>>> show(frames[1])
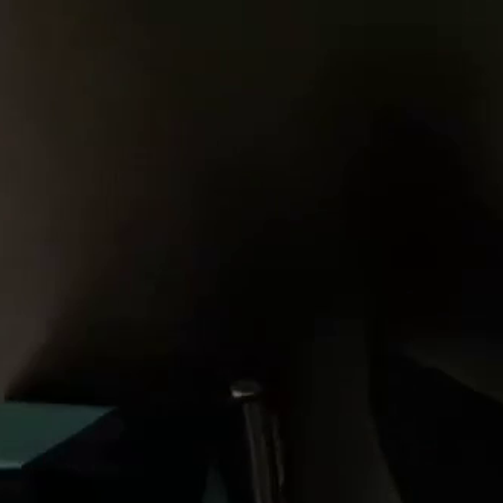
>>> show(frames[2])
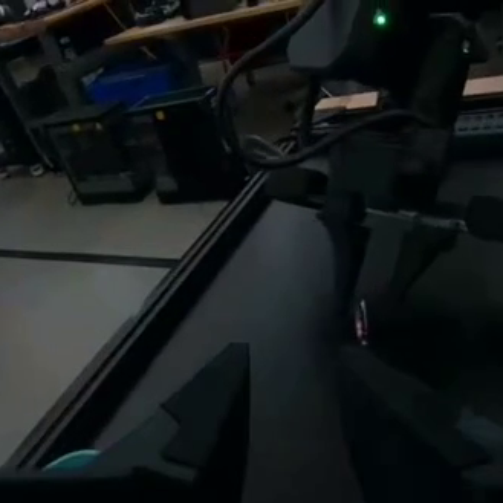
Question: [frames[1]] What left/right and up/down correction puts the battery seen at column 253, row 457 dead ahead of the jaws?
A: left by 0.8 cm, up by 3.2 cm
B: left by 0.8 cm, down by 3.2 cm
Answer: B

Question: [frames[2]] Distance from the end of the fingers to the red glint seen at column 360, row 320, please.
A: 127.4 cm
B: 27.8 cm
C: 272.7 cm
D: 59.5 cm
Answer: B

